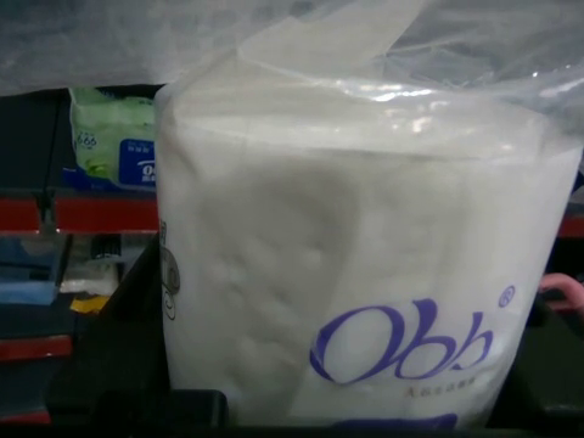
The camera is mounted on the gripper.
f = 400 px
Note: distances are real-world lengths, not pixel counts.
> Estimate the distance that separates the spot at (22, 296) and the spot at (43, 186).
39.9 cm
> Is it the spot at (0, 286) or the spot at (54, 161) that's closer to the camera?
The spot at (54, 161)
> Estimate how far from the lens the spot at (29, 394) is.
87.8 cm
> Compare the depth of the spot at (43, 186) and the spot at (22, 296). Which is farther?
The spot at (22, 296)
